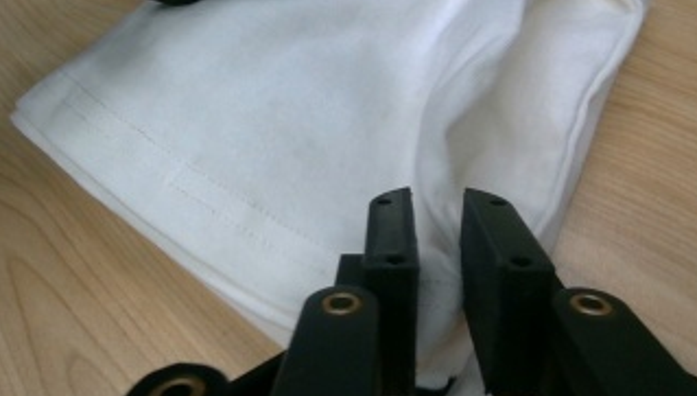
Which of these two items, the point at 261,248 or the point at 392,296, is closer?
the point at 392,296

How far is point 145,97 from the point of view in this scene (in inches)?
6.56

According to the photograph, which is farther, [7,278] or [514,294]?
[7,278]

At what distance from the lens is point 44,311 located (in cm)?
16.0

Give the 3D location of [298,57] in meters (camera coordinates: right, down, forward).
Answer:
(-0.015, -0.044, 0.153)

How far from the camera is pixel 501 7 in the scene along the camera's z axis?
0.152 meters

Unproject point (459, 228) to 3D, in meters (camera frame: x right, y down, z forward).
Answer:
(0.024, 0.007, 0.101)

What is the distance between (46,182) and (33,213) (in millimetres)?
14

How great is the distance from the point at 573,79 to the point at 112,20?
0.706 feet

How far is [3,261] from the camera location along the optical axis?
175 mm

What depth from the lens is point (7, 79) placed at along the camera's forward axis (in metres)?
0.235

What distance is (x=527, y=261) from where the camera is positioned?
0.240 feet

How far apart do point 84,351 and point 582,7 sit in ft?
0.667

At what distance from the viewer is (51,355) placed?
15.1 centimetres

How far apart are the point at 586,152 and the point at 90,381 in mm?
163

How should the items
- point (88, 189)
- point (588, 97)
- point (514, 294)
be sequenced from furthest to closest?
point (88, 189), point (588, 97), point (514, 294)

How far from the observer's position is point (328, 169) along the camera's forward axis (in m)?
0.127

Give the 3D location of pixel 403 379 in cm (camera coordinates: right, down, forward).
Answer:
(0.9, 3.0, 7.8)

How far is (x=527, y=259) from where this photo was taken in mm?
73

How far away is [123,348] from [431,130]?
0.111 meters

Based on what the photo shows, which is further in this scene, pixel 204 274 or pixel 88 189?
pixel 88 189

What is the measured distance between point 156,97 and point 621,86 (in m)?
0.159

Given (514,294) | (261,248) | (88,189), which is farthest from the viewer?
(88,189)
